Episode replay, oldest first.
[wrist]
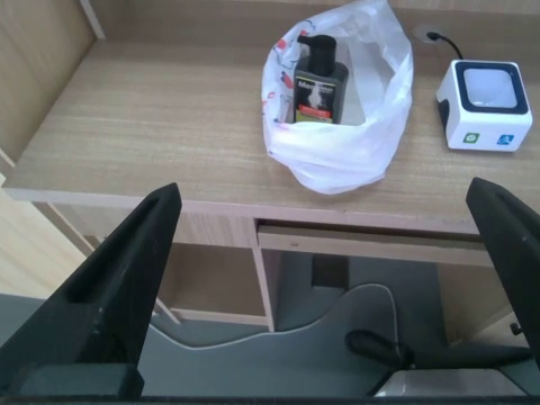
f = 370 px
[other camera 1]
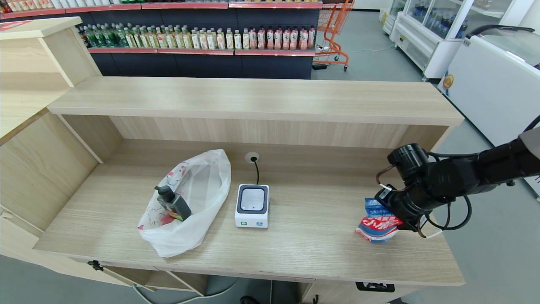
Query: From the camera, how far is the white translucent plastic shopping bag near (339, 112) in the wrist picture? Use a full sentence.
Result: The picture puts the white translucent plastic shopping bag near (339, 112) in the wrist picture at a depth of 48.4cm.
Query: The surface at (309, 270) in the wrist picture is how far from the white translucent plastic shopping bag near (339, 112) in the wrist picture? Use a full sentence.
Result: The 3D distance between the white translucent plastic shopping bag near (339, 112) in the wrist picture and the surface at (309, 270) in the wrist picture comes to 74.6cm.
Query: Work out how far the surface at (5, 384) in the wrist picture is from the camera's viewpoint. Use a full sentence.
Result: The range from the camera to the surface at (5, 384) in the wrist picture is 6.8cm.
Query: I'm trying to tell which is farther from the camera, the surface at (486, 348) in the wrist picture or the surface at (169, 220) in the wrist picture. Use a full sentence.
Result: Measured from the camera, the farther of the surface at (486, 348) in the wrist picture and the surface at (169, 220) in the wrist picture is the surface at (486, 348) in the wrist picture.
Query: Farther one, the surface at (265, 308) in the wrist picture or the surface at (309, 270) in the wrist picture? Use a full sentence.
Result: Of the surface at (265, 308) in the wrist picture and the surface at (309, 270) in the wrist picture, the one sitting further away is the surface at (309, 270) in the wrist picture.
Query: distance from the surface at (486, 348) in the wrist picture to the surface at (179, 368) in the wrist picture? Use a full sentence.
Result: Measured in 3D, the distance from the surface at (486, 348) in the wrist picture to the surface at (179, 368) in the wrist picture is 82.9cm.
